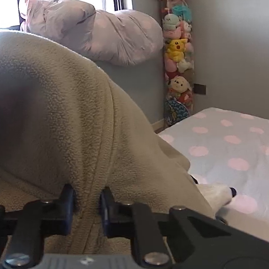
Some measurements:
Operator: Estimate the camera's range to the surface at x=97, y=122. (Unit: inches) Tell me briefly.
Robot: Depth: 5.2 inches.
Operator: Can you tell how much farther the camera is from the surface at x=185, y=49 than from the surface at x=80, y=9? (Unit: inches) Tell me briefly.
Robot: 31.2 inches behind.
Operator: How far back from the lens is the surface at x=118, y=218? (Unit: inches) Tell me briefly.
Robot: 3.6 inches, roughly.
